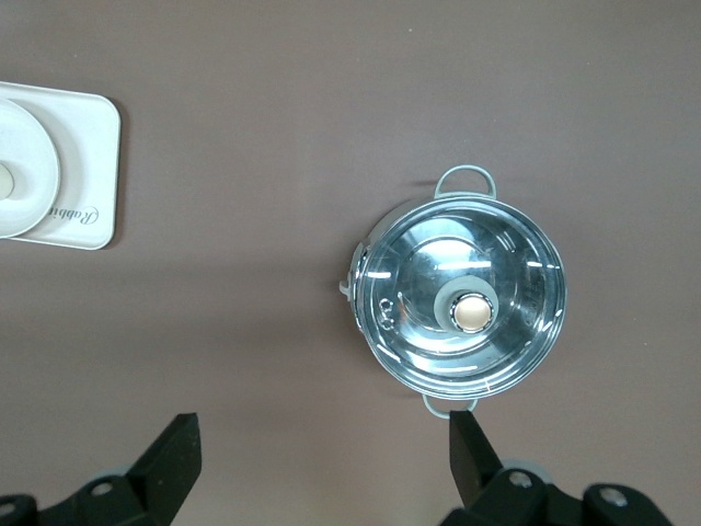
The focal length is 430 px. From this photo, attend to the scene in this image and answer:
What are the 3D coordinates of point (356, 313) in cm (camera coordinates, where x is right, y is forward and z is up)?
(0.4, 51.3, -5.9)

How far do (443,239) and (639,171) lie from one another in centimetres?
29.6

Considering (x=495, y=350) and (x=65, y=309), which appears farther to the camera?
(x=65, y=309)

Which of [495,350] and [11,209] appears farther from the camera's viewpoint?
[11,209]

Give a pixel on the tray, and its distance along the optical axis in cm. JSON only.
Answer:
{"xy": [87, 164], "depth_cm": 60.6}

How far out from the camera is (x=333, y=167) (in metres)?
0.60

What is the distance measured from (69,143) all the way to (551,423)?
0.82 meters

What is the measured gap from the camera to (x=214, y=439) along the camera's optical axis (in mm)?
663

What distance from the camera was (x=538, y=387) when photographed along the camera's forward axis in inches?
25.01

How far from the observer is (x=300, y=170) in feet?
1.98

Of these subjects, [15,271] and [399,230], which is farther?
[15,271]

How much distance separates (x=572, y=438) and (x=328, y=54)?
67.2cm

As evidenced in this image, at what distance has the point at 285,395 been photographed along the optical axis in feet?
2.13

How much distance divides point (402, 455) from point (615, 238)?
0.45 m

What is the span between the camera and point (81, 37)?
0.59m

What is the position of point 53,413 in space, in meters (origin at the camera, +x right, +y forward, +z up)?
(-0.475, 0.665, -0.236)

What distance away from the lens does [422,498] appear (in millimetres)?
666

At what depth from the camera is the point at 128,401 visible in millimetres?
659
